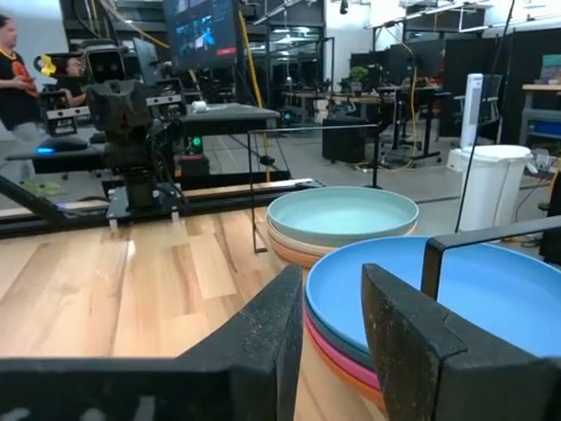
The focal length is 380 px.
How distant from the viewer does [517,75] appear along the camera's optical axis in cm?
358.4

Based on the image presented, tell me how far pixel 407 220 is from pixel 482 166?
6.948ft

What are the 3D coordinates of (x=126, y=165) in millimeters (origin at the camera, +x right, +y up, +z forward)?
(-264, 78, 671)

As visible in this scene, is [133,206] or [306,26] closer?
[133,206]

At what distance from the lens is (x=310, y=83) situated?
4559mm

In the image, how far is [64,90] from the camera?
0.521 metres

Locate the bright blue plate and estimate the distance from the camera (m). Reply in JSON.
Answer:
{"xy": [456, 291], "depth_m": 0.312}

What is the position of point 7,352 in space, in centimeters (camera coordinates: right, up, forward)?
(-26.0, -13.6, 37.4)

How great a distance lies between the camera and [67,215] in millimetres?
666

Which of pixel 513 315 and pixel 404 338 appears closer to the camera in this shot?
pixel 404 338

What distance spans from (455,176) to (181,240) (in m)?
3.411

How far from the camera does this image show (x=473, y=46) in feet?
12.129

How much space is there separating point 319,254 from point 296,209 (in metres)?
0.118

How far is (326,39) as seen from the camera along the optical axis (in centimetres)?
445.8

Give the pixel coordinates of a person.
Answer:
(8, 81)

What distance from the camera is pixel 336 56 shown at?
4.553 meters

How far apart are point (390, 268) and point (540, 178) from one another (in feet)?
11.090

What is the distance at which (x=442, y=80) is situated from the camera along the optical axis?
376.5cm

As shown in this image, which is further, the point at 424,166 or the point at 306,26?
the point at 306,26
